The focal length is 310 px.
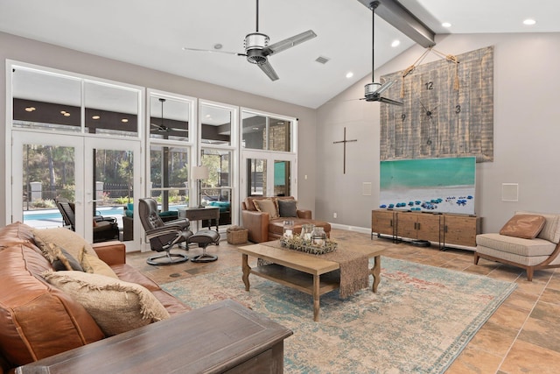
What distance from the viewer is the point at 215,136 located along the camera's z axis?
267 inches

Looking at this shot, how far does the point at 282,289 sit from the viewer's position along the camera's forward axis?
366 cm

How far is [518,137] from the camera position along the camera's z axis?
547cm

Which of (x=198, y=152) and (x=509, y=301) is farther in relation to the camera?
(x=198, y=152)

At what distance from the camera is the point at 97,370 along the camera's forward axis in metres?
0.95

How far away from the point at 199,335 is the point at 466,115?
6537mm

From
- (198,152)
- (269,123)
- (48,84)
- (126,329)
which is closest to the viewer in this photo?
(126,329)

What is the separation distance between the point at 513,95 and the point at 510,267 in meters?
3.05

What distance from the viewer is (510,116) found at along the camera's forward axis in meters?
5.56

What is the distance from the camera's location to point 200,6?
4.56 meters

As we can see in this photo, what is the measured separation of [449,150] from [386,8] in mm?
3005

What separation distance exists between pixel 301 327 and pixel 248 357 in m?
1.80

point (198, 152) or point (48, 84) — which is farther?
point (198, 152)

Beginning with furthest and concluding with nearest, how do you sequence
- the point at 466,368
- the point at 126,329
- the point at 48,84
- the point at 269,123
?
the point at 269,123 → the point at 48,84 → the point at 466,368 → the point at 126,329

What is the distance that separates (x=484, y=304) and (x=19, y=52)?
686cm

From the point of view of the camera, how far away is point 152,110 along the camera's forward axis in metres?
5.85

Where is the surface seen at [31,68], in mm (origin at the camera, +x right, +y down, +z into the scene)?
(-3702, -1763, 4590)

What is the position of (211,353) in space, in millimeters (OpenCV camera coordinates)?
(-241, 583, 1078)

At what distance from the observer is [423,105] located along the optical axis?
21.7 ft

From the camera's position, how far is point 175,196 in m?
6.17

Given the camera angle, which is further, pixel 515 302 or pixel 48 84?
pixel 48 84

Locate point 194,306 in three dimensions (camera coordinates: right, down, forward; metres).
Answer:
(-0.87, 1.23, 3.15)

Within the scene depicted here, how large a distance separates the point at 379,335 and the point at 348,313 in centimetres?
47
